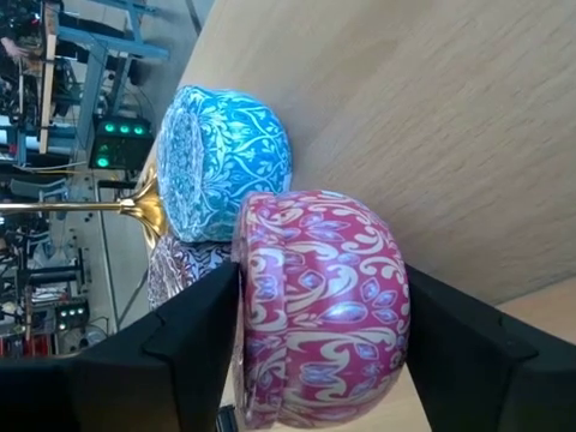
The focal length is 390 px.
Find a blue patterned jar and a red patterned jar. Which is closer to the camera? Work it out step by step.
Blue patterned jar: at (223, 139), depth ≈ 13.3 cm
Red patterned jar: at (316, 252), depth ≈ 8.7 cm
Depths: 8.7 < 13.3
Closer to the camera: red patterned jar
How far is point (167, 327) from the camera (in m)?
0.068
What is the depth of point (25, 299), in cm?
486.3
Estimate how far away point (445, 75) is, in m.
0.101
